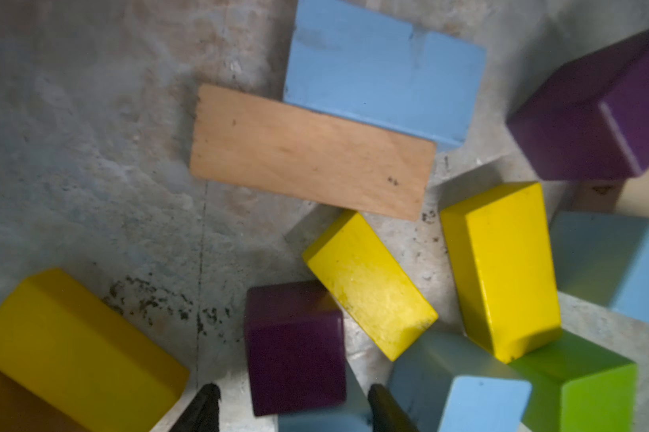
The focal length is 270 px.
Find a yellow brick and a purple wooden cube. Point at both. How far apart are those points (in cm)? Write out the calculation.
Yellow brick: at (54, 339), depth ≈ 8.4 cm
Purple wooden cube: at (292, 314), depth ≈ 7.8 cm
Gap in the image plane ≈ 7.5 cm
Depth gap = 8.4 - 7.8 = 0.6 cm
Total distance = sqrt(gap in the image plane^2 + depth gap^2) = sqrt(7.5^2 + 0.6^2) = 7.5 cm
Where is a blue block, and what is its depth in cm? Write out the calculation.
Pixel: (390, 75)
Edges: (291, 44), (474, 102)
Size in pixels = sqrt((474 - 291)^2 + (102 - 44)^2) = 192 px
Actual size ≈ 6.0 cm
Distance from the camera = focal length * actual size / size in pixels = 270 * 6.0 / 192 = 8.4 cm
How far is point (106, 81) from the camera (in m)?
0.085
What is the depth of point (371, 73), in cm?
8.0
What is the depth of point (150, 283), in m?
0.098
